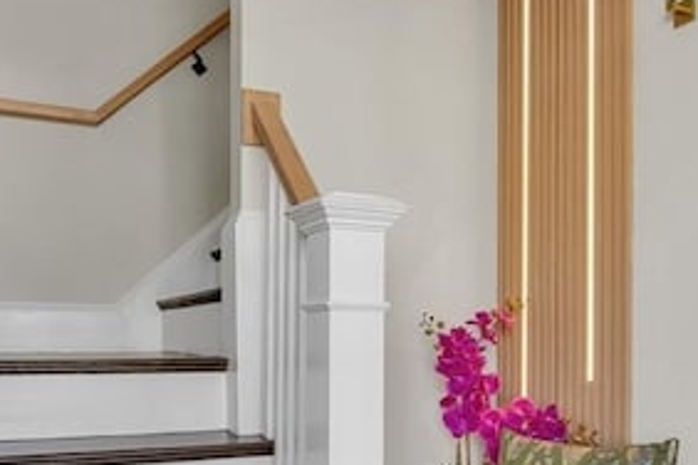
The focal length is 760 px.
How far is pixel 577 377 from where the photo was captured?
2.22m

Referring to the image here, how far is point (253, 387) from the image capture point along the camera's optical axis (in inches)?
79.1

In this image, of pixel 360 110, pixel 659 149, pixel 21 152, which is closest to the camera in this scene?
pixel 659 149

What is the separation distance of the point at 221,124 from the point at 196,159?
19 centimetres

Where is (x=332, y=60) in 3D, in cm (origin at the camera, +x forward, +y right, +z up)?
(245, -5, 52)

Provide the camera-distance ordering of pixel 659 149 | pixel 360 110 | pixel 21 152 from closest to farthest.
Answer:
pixel 659 149, pixel 360 110, pixel 21 152

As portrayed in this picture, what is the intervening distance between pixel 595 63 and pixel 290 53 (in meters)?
0.90

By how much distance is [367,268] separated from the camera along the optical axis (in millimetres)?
1562

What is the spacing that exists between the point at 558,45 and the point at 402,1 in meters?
0.53

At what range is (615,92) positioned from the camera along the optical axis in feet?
7.22

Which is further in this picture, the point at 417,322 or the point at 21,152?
the point at 21,152

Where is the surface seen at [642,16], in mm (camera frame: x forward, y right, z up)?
(2142, 799, 576)

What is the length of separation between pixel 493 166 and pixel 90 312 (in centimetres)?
171

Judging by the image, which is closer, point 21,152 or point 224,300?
point 224,300

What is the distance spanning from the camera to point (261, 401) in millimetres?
1979

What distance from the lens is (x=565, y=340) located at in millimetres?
2279

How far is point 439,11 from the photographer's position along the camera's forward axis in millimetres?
2661

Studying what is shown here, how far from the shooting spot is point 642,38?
2.13 m

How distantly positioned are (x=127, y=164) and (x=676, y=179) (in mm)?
2293

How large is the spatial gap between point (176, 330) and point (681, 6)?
196 cm

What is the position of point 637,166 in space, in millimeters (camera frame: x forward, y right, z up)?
(2100, 790, 172)

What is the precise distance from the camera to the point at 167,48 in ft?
11.8
